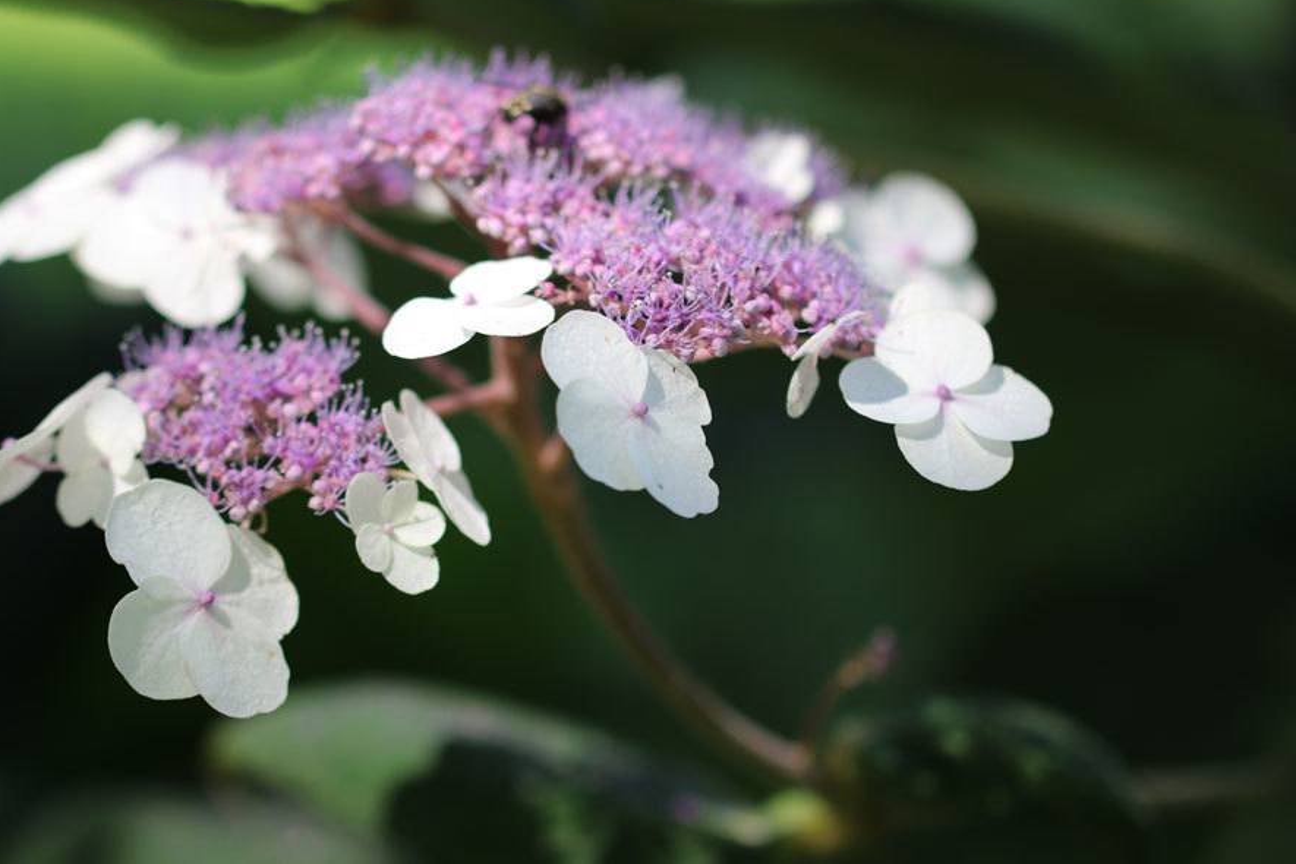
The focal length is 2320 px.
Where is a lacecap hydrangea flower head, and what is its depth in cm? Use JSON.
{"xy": [549, 299], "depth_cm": 24.6}
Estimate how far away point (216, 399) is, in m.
0.250
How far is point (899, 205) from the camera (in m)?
0.316
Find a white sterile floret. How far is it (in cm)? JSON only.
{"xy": [54, 205], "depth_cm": 29.9}
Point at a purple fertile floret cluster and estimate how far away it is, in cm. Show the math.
Location: (583, 198)
Opposite edges: (249, 132), (877, 295)
Span in the image = √((877 − 249)² + (295 − 132)²) = 649 px
Actual span ≈ 7.5 cm
Depth = focal length × actual span ÷ span in the image = 2320 × 7.5 ÷ 649 = 26.8 cm
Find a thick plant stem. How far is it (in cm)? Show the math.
Location: (612, 599)
Opposite edges: (494, 340), (771, 779)
Span in the image = √((771 − 494)² + (779 − 340)²) = 519 px
Actual span ≈ 6.6 cm
Depth = focal length × actual span ÷ span in the image = 2320 × 6.6 ÷ 519 = 29.5 cm
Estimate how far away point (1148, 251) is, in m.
0.340
